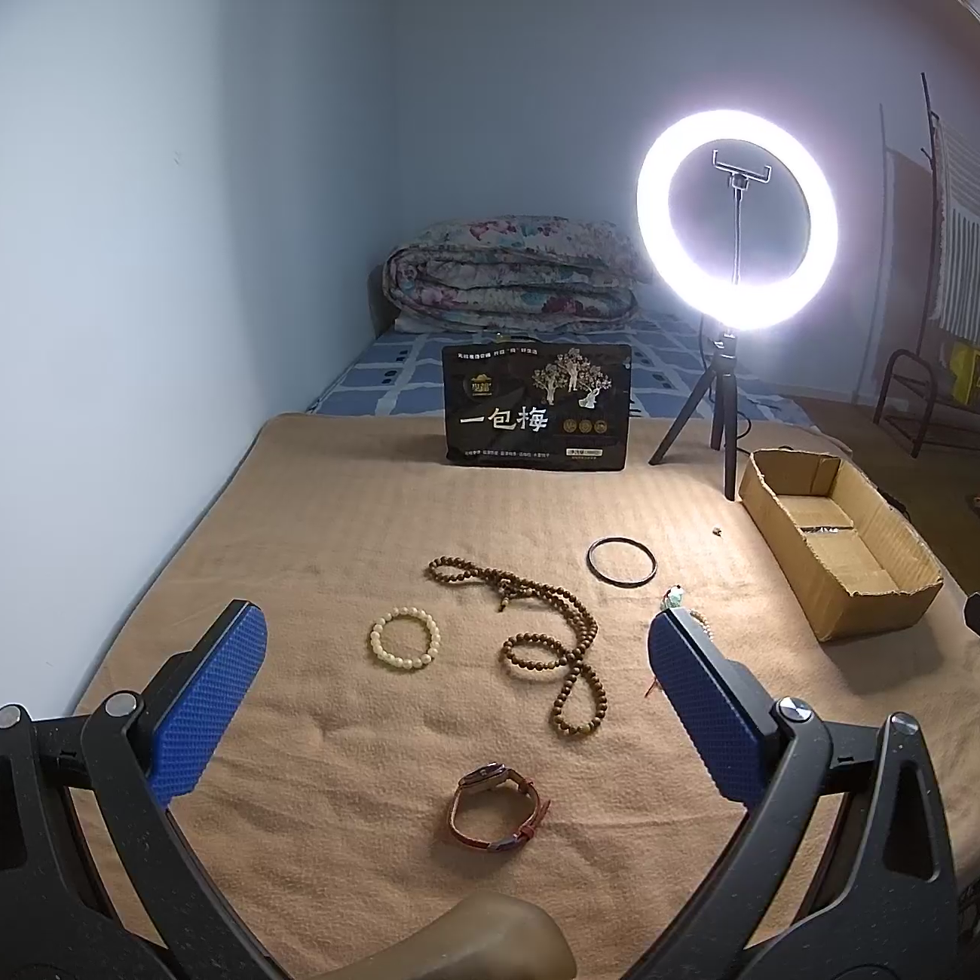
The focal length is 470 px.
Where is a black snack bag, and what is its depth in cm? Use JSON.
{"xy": [524, 402], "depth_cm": 58.1}
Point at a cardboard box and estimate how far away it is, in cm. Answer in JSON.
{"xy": [842, 522], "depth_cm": 43.6}
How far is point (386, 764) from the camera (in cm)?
27.2
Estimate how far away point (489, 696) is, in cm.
31.7
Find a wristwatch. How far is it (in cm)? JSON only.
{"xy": [494, 773], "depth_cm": 24.8}
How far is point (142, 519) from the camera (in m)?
0.42
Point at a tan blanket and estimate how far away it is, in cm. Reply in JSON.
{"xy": [319, 804], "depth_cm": 24.2}
